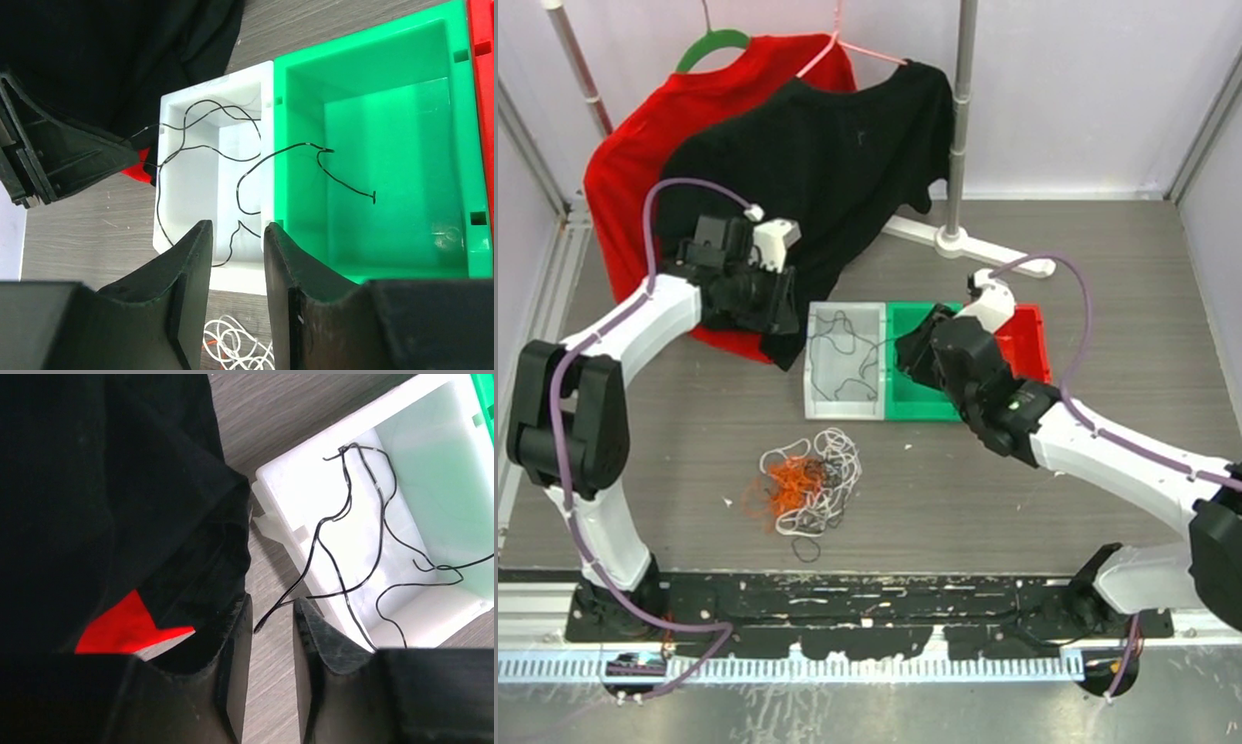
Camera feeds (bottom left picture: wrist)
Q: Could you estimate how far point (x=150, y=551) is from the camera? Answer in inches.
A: About 7.2 in.
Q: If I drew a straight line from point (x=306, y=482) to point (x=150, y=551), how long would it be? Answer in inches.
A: Estimated: 4.5 in.
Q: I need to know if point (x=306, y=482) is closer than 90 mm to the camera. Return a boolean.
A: False
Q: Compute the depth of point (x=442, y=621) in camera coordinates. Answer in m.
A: Estimated at 0.227 m.
